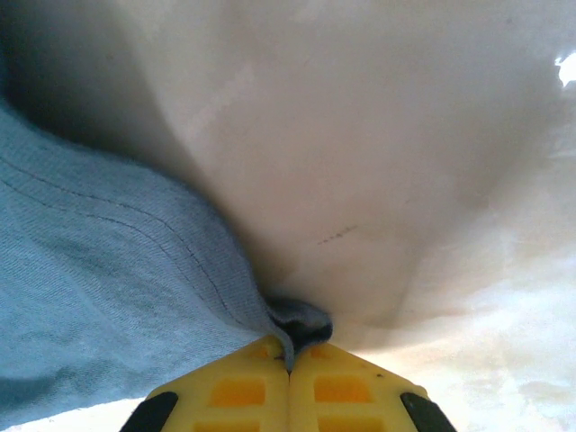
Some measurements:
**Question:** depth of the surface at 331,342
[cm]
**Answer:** 8.9 cm.

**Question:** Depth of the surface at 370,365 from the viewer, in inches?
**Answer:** 2.9 in.

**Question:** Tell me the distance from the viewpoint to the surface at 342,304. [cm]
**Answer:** 7.8 cm.

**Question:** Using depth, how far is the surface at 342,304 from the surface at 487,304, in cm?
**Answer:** 2.9 cm.

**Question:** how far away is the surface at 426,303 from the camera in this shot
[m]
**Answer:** 0.072 m.

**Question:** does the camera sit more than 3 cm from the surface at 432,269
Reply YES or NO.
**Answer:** YES.

